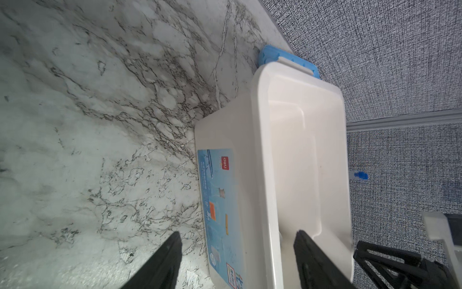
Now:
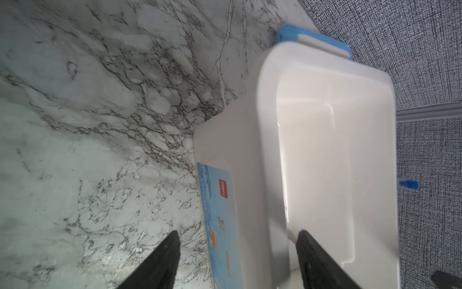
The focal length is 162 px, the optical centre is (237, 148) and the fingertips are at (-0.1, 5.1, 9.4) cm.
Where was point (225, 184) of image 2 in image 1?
[227, 159]
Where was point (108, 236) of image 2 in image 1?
[123, 208]
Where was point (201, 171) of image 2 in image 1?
[203, 155]
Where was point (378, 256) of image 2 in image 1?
[337, 230]
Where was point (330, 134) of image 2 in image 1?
[301, 130]
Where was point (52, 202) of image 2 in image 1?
[79, 174]
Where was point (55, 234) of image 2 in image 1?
[81, 202]
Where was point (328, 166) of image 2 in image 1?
[299, 155]
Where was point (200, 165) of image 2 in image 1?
[201, 151]
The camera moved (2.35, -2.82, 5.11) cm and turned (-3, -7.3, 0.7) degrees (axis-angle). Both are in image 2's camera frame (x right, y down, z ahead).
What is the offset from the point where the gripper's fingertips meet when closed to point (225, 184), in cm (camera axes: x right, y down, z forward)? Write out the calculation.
Same point in image 1: (227, 159)
Lens distortion: small
With the camera's turn undone = (227, 159) rotated by (3, 7.3, -0.7) degrees = (248, 150)
Shift in y = 150 − 184 = -34 px
Pixels from centre = 150 − 148 = 2 px
Depth = (focal length × move down − pixels from centre × move ahead) ÷ shift = (162 × (-2.82) − 2 × 5.11) ÷ (-34) = (-456.84 − 10.22) ÷ (-34) = -467.06 ÷ (-34) = 13.7 cm
Right of the camera ≈ -1.1 cm
Down from the camera ≈ 2.9 cm
From the fingertips = (right, down, depth) − fingertips = (-1.1, 2.9, 13.7) − (-0.1, 5.1, 9.4) = (-1.0, -2.2, 4.3) cm
Is that point where the fingertips would close? no
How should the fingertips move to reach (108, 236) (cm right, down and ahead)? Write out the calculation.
Same point in image 1: (123, 208)
Lens distortion: small
With the camera's turn undone = (123, 208) rotated by (3, 7.3, -0.7) degrees = (154, 196)
Shift in x = 154 − 108 = 46 px
Pixels from centre = 154 − 237 = -83 px
Depth = (focal length × move right − pixels from centre × move ahead) ÷ shift = (162 × 2.35 − (-83) × 5.11) ÷ 46 = (380.7 − (-424.13)) ÷ 46 = 804.83 ÷ 46 = 17.5 cm
Right of the camera ≈ -14.0 cm
Down from the camera ≈ 9.0 cm
From the fingertips = (right, down, depth) − fingertips = (-14.0, 9.0, 17.5) − (-0.1, 5.1, 9.4) = (-13.9, 3.9, 8.1) cm
Is that point where the fingertips would close? no
